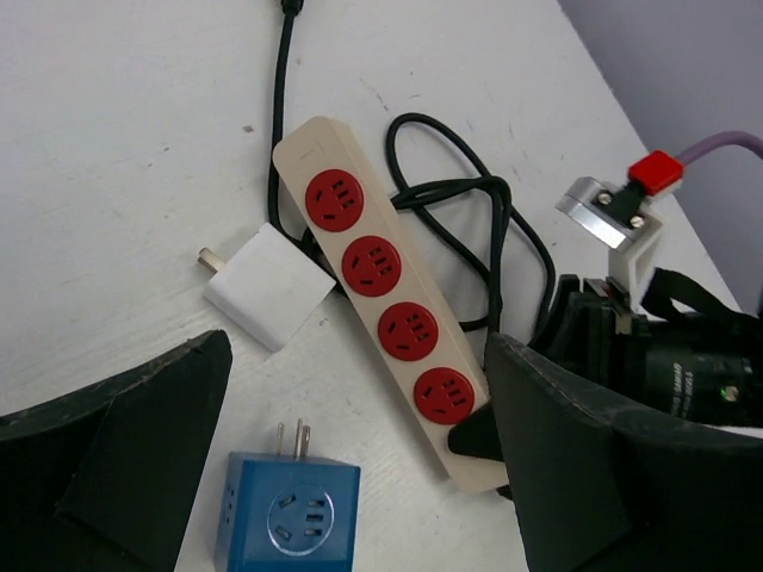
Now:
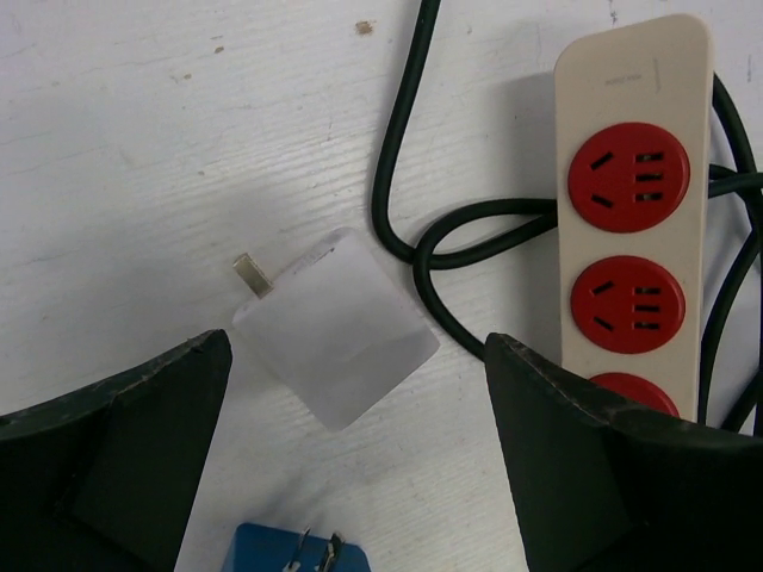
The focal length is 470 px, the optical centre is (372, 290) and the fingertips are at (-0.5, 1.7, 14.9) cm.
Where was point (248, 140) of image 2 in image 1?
[192, 195]
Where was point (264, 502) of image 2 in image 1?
[247, 432]
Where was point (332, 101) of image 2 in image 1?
[238, 169]
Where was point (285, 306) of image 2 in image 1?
[237, 276]
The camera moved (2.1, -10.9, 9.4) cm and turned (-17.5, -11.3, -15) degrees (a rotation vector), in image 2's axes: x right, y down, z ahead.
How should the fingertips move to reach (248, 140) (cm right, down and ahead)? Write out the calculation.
Same point in image 1: (192, 195)
Lens distortion: small
Corrected for the turn = (192, 195) rotated by (17.5, 11.3, 15) degrees = (328, 4)
Shift in y = 4 - 140 = -136 px
Pixels from centre = 4 - 290 = -286 px
Depth = (focal length · move down - pixels from centre · move ahead) / shift = (470 · (-10.9) - (-286) · 9.4) / (-136) = (-5123 - (-2688.4)) / (-136) = -2434.6 / (-136) = 17.9 cm
Right of the camera = (x - centre x) · depth / focal length = (248 - 372) · 17.9 / 470 = -4.7 cm
Down from the camera = (y - centre y) · depth / focal length = (140 - 290) · 17.9 / 470 = -5.7 cm
From the fingertips = (right, down, depth) - fingertips = (-4.7, -5.7, 17.9) - (-0.5, 1.7, 14.9) = (-4.2, -7.4, 3.0) cm
Between the fingers? no
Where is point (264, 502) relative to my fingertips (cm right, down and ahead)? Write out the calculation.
Same point in image 1: (247, 432)
Lens distortion: small
Corrected for the turn = (247, 432) rotated by (17.5, 11.3, 15) degrees = (333, 261)
Shift in y = 261 - 502 = -241 px
Pixels from centre = 261 - 290 = -29 px
Depth = (focal length · move down - pixels from centre · move ahead) / shift = (470 · (-10.9) - (-29) · 9.4) / (-241) = (-5123 - (-272.6)) / (-241) = -4850.4 / (-241) = 20.1 cm
Right of the camera = (x - centre x) · depth / focal length = (264 - 372) · 20.1 / 470 = -4.6 cm
Down from the camera = (y - centre y) · depth / focal length = (502 - 290) · 20.1 / 470 = 9.1 cm
From the fingertips = (right, down, depth) - fingertips = (-4.6, 9.1, 20.1) - (-0.5, 1.7, 14.9) = (-4.1, 7.4, 5.2) cm
Between the fingers? no
